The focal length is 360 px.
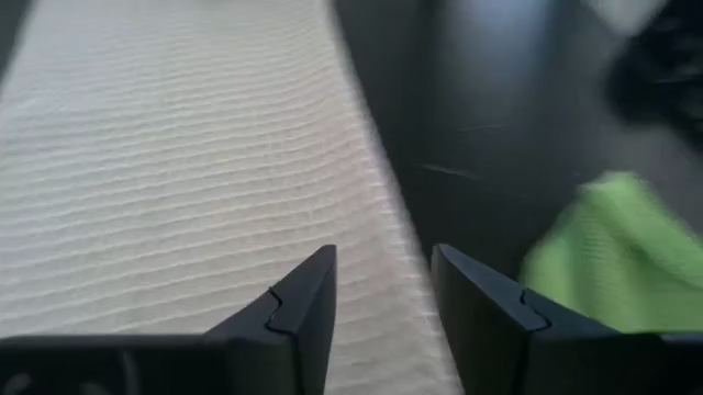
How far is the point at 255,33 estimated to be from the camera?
24.0cm

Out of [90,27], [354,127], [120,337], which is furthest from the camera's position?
[90,27]

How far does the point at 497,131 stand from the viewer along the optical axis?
19.5cm

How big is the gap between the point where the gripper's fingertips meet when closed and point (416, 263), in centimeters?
4.7

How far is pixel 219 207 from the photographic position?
16.6 centimetres

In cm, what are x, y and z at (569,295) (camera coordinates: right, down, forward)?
(8.9, 3.9, 14.5)

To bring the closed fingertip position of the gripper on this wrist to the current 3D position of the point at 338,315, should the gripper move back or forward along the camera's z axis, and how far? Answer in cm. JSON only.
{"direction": "forward", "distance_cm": 3.1}

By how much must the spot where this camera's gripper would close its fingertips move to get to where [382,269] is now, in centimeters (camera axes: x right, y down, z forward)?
(0.2, 1.0, 4.2)

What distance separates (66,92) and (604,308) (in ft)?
0.974

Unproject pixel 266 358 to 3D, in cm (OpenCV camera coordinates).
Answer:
(-1.1, 2.0, 4.5)

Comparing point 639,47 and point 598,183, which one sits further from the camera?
point 639,47

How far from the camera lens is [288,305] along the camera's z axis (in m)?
0.067

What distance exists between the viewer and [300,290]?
7.4cm

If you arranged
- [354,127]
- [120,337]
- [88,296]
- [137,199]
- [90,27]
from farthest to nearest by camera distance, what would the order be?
[90,27]
[354,127]
[137,199]
[88,296]
[120,337]

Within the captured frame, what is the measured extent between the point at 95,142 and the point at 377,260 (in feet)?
0.528

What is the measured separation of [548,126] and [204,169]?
0.612ft

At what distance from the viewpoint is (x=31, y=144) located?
18.5cm

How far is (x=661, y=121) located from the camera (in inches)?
7.92

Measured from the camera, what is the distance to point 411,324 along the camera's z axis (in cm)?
13.9

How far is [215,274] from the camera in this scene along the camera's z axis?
149mm

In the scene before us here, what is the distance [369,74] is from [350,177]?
0.079 meters

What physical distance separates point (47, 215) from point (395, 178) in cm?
16.4

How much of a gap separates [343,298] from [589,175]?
0.460ft

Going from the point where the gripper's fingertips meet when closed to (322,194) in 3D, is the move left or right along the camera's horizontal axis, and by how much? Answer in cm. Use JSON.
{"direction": "left", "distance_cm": 2.6}

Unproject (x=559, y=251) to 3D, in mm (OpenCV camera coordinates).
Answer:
(91, 23, 156)

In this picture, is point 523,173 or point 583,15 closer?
point 523,173

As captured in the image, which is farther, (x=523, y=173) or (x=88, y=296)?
(x=523, y=173)
